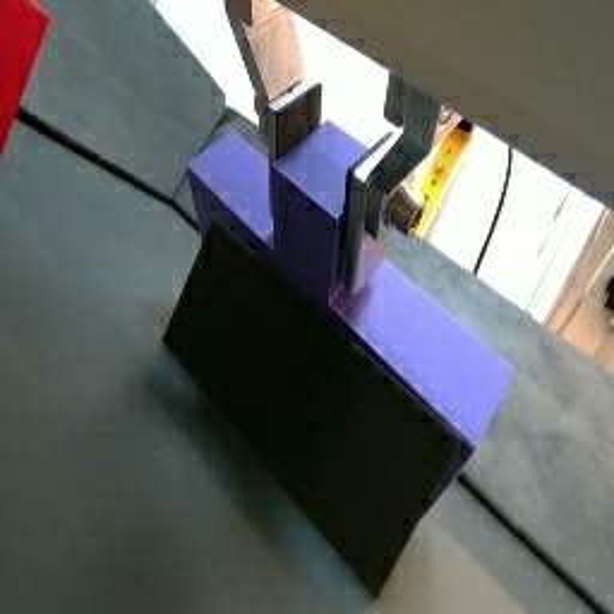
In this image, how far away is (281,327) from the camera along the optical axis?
0.484ft

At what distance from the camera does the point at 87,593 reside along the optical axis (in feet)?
0.23

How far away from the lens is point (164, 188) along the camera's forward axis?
48.6cm

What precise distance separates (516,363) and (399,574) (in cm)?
31.0

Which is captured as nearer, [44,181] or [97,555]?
[97,555]

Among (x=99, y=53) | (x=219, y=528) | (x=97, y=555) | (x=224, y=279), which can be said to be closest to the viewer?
(x=97, y=555)

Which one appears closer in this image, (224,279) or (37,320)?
(37,320)

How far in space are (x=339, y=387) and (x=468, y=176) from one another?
52.2 cm

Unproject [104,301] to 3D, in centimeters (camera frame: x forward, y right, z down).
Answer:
(16.6, -8.7, -0.3)

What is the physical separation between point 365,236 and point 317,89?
46 millimetres

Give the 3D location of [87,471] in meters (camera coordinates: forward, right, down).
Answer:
(0.090, -0.051, 0.029)

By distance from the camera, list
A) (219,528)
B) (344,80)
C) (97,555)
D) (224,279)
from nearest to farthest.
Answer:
(97,555) → (219,528) → (224,279) → (344,80)

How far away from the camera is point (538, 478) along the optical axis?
0.33 m

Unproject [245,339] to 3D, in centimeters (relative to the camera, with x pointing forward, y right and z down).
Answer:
(15.4, -2.2, 0.9)

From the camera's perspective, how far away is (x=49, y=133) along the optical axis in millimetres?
354

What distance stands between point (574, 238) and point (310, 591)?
528 millimetres

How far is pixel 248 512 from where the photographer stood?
117mm

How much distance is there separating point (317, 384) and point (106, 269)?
127 millimetres

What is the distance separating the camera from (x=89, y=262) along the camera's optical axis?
189mm

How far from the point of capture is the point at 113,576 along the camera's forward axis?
74mm

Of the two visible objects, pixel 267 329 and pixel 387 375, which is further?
pixel 267 329

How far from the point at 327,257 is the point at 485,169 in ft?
1.72

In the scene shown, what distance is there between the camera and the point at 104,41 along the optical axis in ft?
1.37
